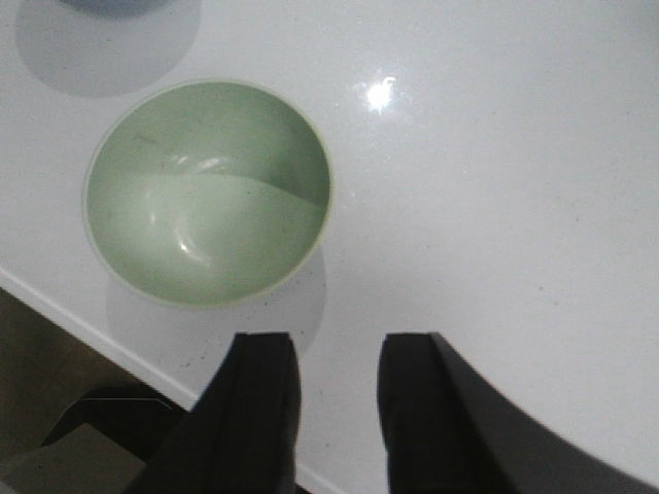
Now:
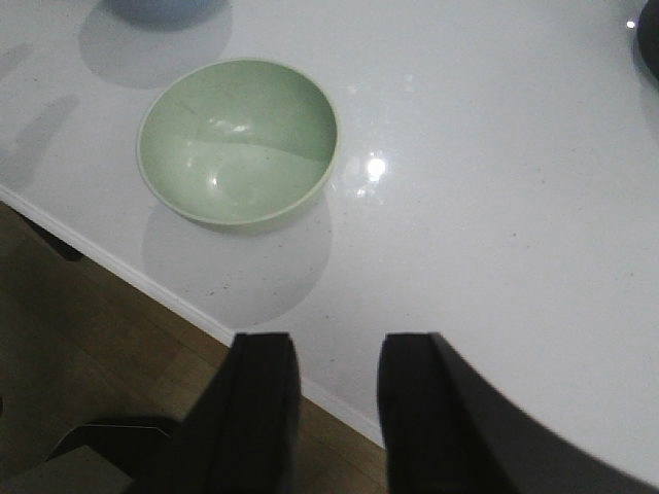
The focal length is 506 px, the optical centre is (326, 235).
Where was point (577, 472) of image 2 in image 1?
on the gripper
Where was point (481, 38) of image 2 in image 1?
[505, 21]
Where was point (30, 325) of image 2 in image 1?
hidden
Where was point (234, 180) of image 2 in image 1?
[208, 222]
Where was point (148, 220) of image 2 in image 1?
[109, 274]
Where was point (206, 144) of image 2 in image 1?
[173, 178]
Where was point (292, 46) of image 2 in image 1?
[275, 37]
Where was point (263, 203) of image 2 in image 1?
[243, 251]
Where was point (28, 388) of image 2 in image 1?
[24, 358]
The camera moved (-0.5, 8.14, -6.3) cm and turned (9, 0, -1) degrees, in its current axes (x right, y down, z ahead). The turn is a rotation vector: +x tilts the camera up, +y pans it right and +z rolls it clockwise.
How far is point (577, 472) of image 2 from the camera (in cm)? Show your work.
Same point in image 1: it moves with the camera, so can't triangulate
Depth ≈ 6.9 cm
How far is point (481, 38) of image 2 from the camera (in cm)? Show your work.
Same point in image 1: (505, 21)
Lens distortion: small
Corrected for the turn = (505, 21) rotated by (-9, 0, 1) degrees = (499, 112)
Parallax in y = 112 − 38 = 74 px
Pixels from centre = 112 − 235 = -123 px
Depth = (focal length × move down − pixels from centre × move ahead) / parallax = (506 × 8.14 − (-123) × (-6.3)) / 74 = (4118.84 − 774.9) / 74 = 3343.94 / 74 = 45.2 cm
